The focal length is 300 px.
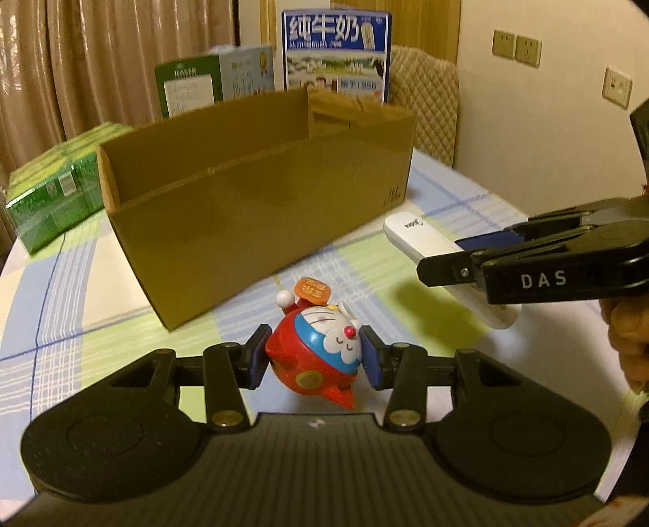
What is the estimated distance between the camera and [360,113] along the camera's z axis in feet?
1.255

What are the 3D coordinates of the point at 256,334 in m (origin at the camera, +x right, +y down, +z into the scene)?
(-0.027, 0.034, 0.129)

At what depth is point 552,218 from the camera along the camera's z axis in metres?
0.154

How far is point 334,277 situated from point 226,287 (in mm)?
107

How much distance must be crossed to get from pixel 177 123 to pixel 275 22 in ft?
2.449

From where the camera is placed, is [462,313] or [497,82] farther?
[497,82]

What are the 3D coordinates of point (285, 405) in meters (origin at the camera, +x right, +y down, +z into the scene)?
(-0.023, 0.108, 0.202)

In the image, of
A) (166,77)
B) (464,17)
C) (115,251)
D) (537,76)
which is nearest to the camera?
(115,251)

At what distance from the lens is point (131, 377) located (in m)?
0.074

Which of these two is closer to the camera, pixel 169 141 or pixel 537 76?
pixel 169 141

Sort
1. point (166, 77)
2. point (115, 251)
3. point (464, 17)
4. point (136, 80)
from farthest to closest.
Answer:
point (136, 80), point (464, 17), point (166, 77), point (115, 251)

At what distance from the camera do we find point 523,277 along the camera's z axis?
0.103 meters

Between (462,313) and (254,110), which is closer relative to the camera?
(462,313)

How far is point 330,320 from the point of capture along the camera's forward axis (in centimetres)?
13.0

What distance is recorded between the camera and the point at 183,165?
379 millimetres

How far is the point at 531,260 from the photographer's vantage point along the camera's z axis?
0.099 m

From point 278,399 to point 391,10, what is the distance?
0.895 meters

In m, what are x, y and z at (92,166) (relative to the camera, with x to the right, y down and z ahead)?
(-0.346, -0.142, 0.358)

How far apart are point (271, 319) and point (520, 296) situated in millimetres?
206

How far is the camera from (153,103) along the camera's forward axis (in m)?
1.103

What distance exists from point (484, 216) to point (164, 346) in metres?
0.432

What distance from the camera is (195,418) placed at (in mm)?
189

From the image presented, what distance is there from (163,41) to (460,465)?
4.994ft
